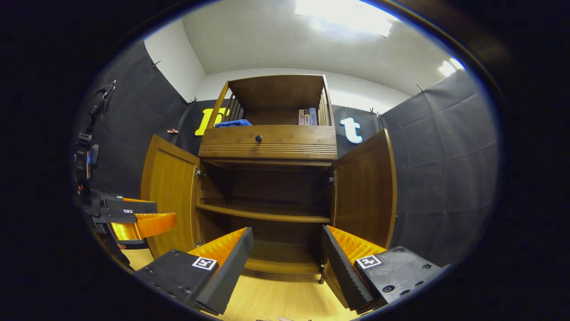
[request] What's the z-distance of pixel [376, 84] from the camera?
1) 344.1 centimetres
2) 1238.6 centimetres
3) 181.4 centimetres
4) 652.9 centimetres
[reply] 3
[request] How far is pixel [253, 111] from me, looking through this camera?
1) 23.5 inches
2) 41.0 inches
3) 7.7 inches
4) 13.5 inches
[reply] 2
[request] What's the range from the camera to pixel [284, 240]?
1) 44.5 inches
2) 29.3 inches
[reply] 2
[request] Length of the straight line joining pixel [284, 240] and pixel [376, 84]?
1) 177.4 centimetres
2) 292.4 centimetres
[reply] 2
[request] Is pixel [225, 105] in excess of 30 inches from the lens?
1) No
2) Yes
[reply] 2
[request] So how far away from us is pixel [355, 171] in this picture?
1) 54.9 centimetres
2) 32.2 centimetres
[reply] 2
